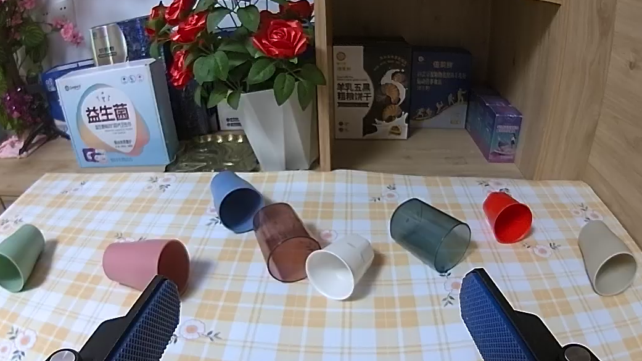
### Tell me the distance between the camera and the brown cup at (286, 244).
17.2 inches

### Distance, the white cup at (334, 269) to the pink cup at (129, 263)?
9.9 inches

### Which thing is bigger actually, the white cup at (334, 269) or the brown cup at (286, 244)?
the brown cup

